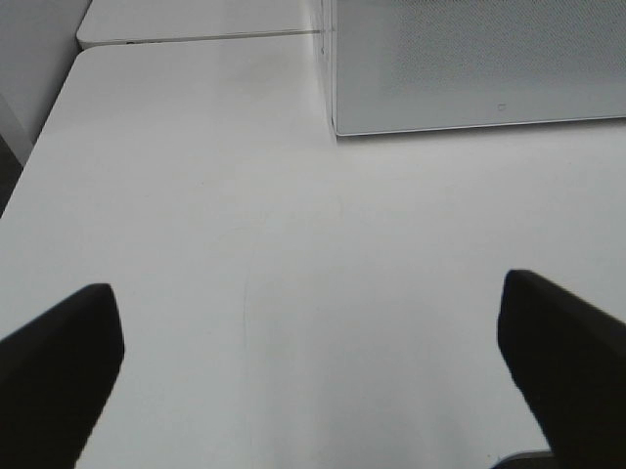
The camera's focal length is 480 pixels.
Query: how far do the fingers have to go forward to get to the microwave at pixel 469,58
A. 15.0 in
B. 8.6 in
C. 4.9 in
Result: A
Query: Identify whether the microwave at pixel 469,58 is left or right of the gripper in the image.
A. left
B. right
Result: B
